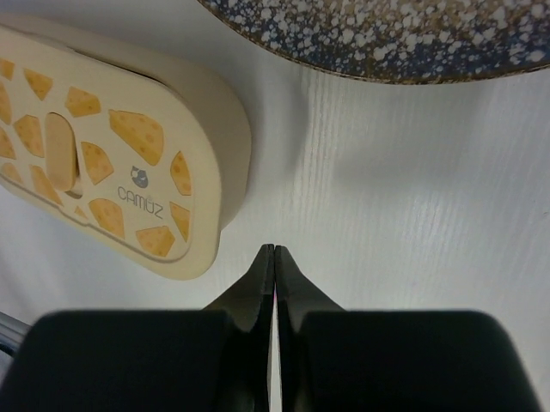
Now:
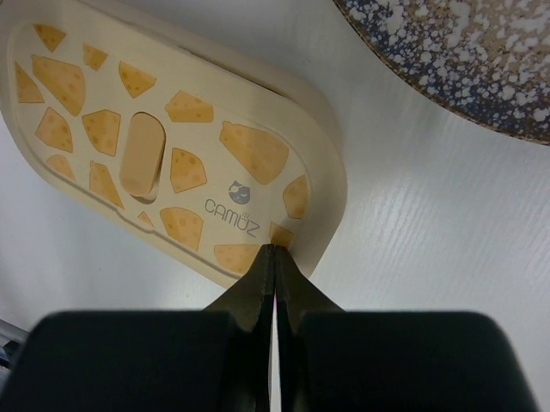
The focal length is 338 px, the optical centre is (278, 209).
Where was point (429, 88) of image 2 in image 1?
[271, 43]
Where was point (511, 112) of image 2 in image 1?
[352, 55]
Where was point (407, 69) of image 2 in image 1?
[249, 28]
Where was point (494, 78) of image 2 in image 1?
[333, 23]
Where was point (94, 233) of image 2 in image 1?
[67, 230]
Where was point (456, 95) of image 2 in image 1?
[299, 46]
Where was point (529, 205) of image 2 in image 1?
[416, 154]
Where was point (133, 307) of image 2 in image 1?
[111, 299]
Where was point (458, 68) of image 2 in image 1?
[298, 19]
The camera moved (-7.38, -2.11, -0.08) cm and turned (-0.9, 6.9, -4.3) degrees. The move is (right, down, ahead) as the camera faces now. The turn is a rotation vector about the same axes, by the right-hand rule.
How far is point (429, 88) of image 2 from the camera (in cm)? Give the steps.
Match in image 1: (271, 43)
Lens distortion: small
With the camera's turn undone = (271, 43) rotated by (0.9, -6.9, 4.3) degrees = (243, 33)
Shift in x = 243 − 429 = -186 px
Pixels from centre = 243 − 278 = -35 px
Depth = (focal length × move right − pixels from centre × move ahead) / shift = (338 × (-7.38) − (-35) × (-0.08)) / (-186) = (-2494.44 − 2.8) / (-186) = -2497.24 / (-186) = 13.4 cm
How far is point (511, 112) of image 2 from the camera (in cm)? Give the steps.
Match in image 1: (352, 55)
Lens distortion: small
With the camera's turn undone = (352, 55) rotated by (0.9, -6.9, 4.3) degrees = (322, 56)
Shift in x = 322 − 511 = -189 px
Pixels from centre = 322 − 278 = 44 px
Depth = (focal length × move right − pixels from centre × move ahead) / shift = (338 × (-7.38) − 44 × (-0.08)) / (-189) = (-2494.44 − (-3.52)) / (-189) = -2490.92 / (-189) = 13.2 cm
